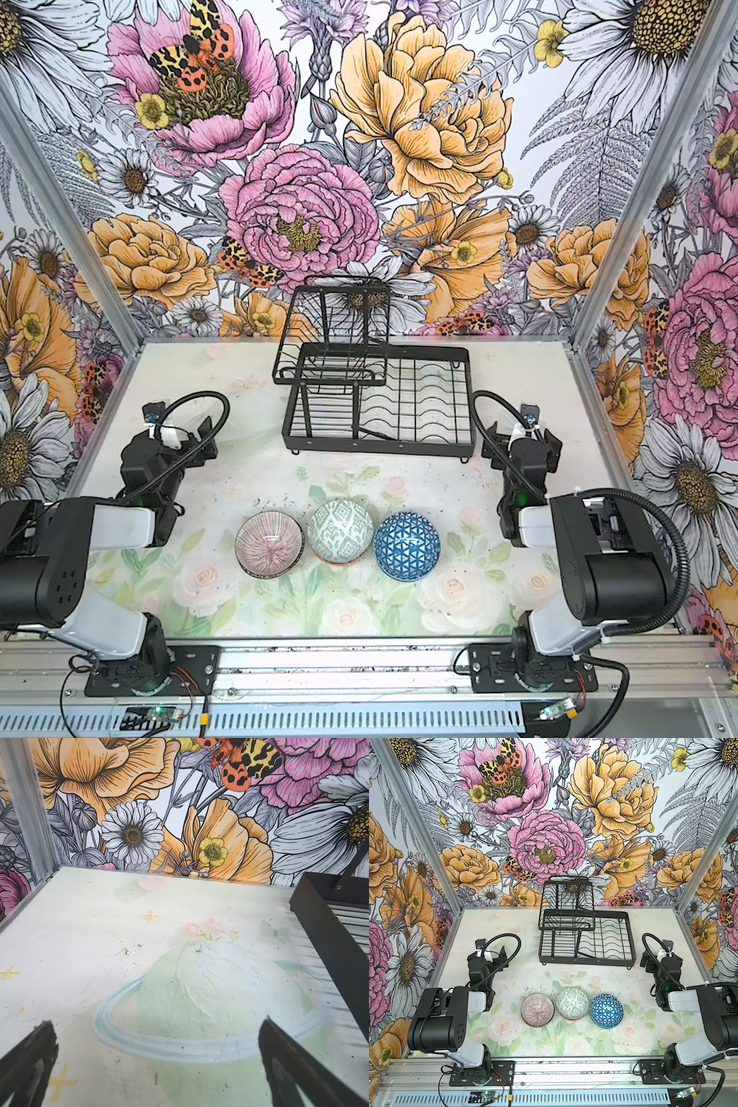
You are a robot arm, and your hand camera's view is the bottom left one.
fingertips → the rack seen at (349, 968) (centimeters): 22.9
